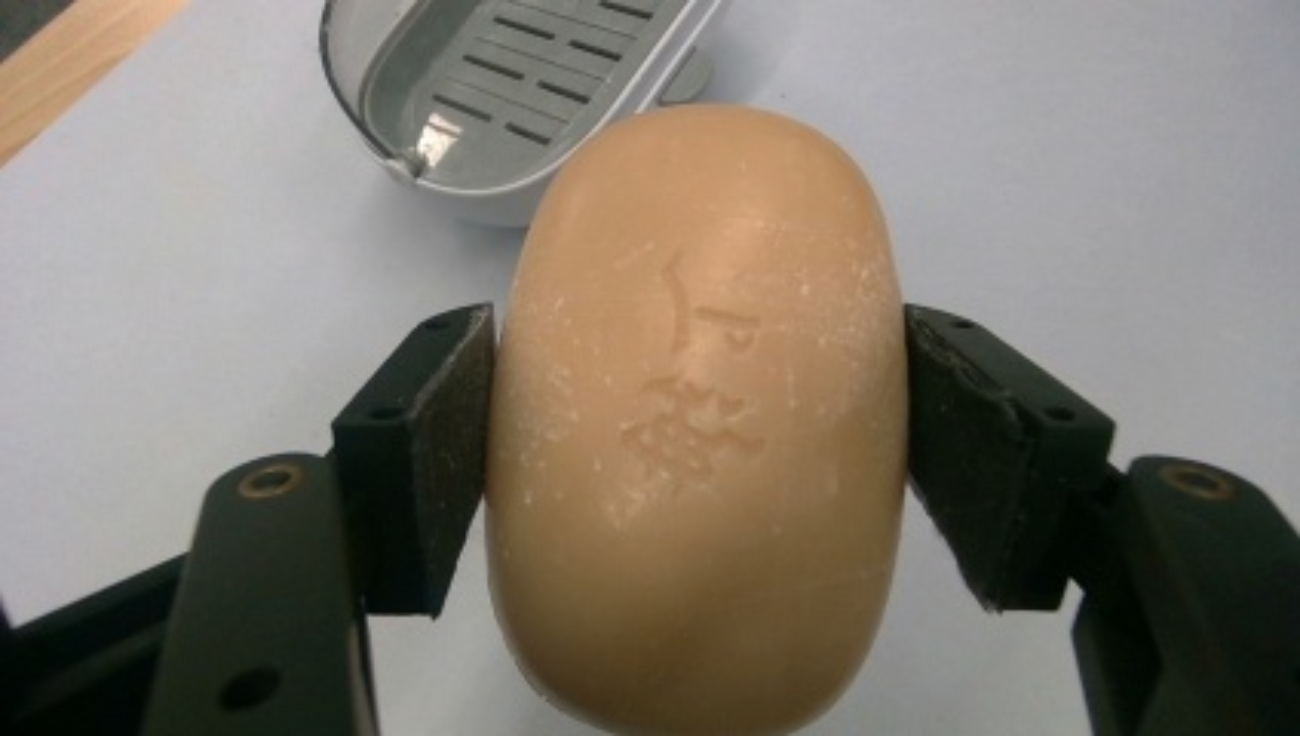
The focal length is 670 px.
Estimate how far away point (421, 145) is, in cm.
19.0
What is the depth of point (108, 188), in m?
0.234
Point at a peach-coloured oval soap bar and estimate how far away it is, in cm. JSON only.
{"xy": [697, 461], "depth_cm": 7.9}
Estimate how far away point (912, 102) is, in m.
0.227
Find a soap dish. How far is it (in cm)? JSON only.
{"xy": [476, 84], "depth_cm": 20.1}
